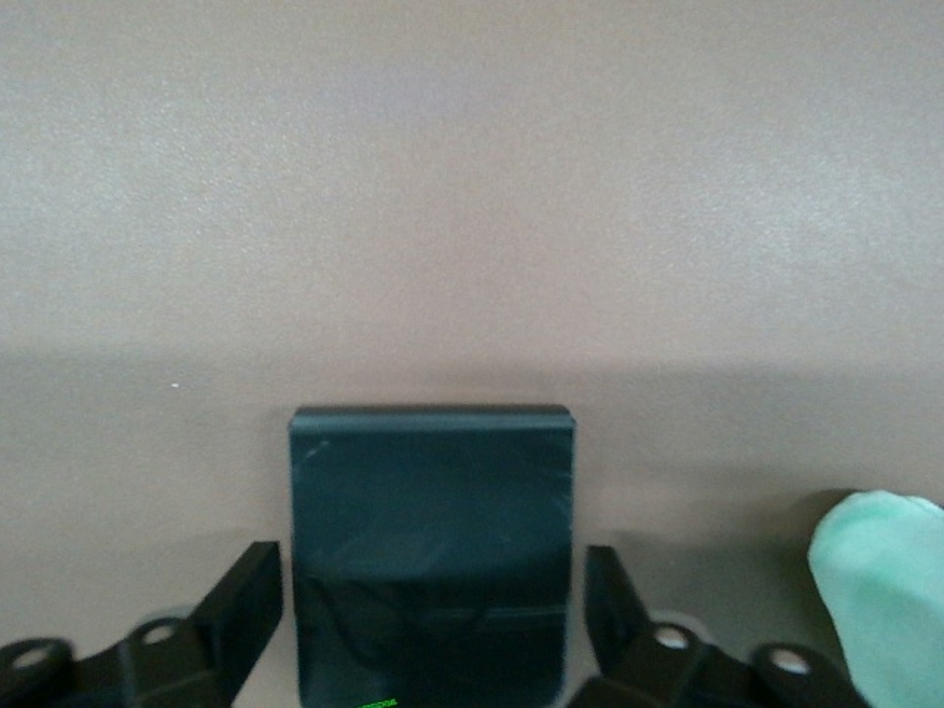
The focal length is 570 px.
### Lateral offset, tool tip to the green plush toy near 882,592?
Right 11.0 cm

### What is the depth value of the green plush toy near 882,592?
13.8 cm

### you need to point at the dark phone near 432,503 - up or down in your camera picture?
Up

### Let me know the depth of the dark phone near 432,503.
13.6 cm

